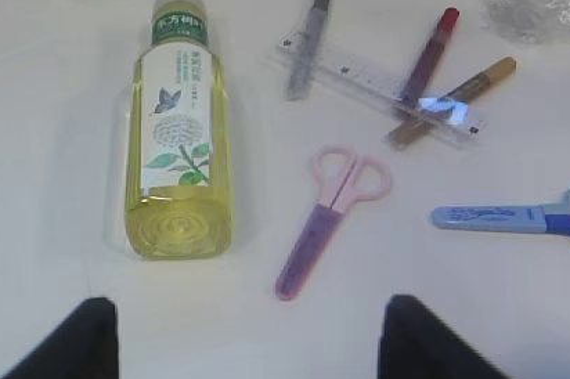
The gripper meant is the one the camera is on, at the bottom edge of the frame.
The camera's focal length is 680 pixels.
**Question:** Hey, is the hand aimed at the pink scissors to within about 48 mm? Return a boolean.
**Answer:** False

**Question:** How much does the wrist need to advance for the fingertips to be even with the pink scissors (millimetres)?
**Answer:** Estimated 306 mm.

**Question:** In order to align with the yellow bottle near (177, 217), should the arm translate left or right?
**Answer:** Left, I think.

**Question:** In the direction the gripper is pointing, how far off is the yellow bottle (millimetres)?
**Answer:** The yellow bottle is 237 mm ahead.

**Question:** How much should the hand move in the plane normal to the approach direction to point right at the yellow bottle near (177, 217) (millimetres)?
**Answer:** You'd move 36 mm to the left and 85 mm down.

